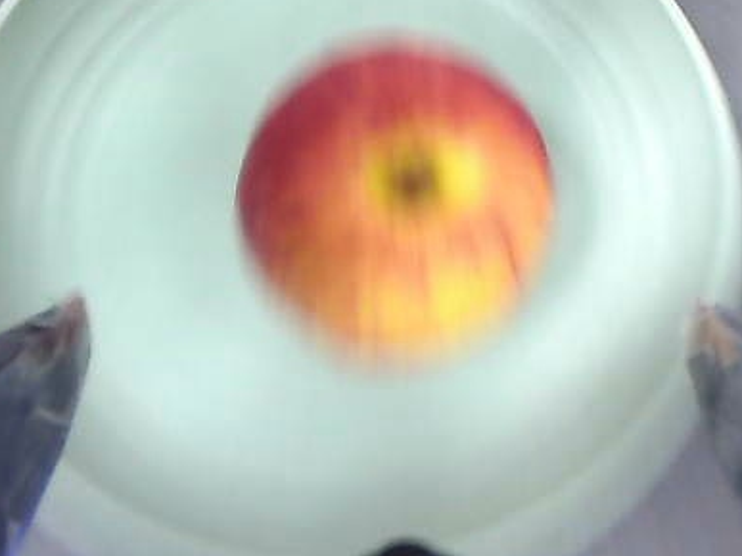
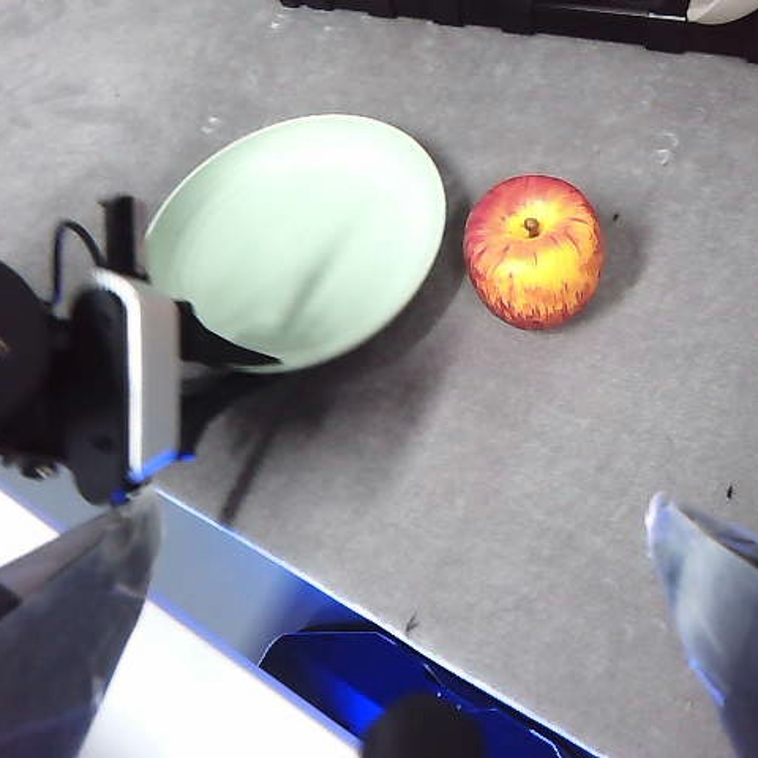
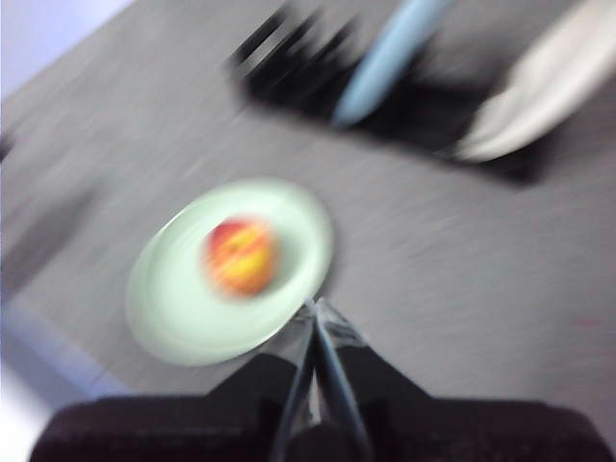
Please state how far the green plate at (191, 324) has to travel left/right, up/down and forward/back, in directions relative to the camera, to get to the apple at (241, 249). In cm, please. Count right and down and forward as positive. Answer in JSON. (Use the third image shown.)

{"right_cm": 5.6, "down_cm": -7.7, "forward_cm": -3.7}

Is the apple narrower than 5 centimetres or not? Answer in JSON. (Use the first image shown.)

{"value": false}

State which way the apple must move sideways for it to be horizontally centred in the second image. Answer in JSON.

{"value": "left"}

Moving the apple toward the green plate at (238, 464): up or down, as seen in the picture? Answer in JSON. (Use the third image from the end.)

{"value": "down"}

